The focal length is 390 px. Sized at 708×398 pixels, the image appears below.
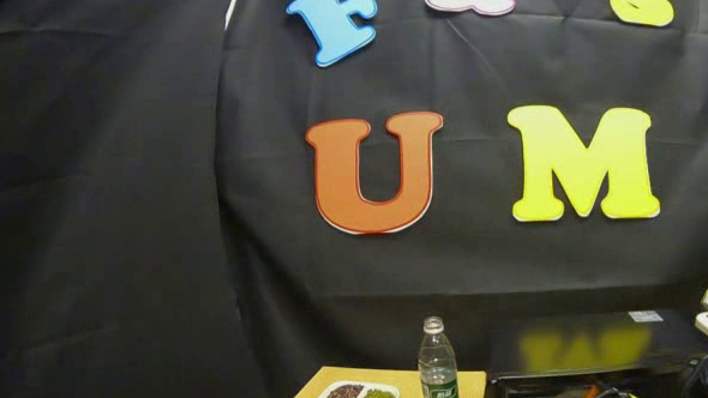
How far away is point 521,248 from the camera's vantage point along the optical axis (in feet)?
2.337

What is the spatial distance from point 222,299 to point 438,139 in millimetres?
632

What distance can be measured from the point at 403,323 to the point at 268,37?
88.6 centimetres

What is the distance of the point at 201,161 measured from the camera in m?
0.862

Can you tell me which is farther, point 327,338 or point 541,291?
point 327,338

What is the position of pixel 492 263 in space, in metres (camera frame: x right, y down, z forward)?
(0.278, 0.146, 0.725)

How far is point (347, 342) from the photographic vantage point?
0.818 meters

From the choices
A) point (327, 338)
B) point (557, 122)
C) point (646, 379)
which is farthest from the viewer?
point (327, 338)

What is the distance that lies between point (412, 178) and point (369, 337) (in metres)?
0.405

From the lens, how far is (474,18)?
0.803 meters

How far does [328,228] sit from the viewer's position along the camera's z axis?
0.851m

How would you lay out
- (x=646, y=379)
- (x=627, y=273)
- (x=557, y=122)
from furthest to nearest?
1. (x=557, y=122)
2. (x=627, y=273)
3. (x=646, y=379)

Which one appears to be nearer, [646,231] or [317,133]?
[646,231]

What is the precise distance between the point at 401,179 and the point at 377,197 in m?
0.067

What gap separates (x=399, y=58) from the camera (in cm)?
84.9

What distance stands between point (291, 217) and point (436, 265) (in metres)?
0.351

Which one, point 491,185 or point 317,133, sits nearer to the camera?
point 491,185

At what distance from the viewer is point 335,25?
90.5 centimetres

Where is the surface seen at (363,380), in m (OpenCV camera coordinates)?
(-0.002, 0.399, 0.682)

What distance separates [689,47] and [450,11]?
612 millimetres

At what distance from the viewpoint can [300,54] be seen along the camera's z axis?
92.3cm

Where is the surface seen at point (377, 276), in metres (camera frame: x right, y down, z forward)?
(0.047, 0.185, 0.801)

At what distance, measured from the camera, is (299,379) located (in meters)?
0.864
